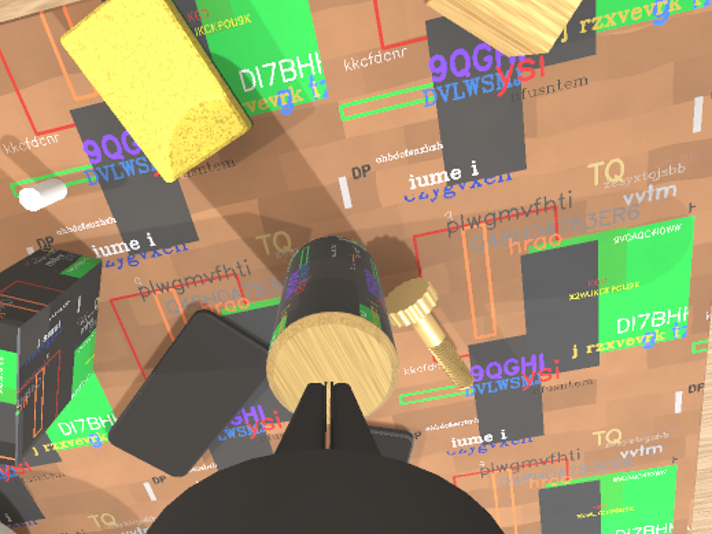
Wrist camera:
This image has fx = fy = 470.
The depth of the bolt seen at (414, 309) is thirty-one centimetres.
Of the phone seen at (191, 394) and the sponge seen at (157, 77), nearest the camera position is the sponge.
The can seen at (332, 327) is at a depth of twenty-two centimetres.
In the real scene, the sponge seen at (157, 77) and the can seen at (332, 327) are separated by seventeen centimetres, point to point.
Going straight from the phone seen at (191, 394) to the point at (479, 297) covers twenty-four centimetres.
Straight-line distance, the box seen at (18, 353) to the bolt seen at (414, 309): twenty-three centimetres.
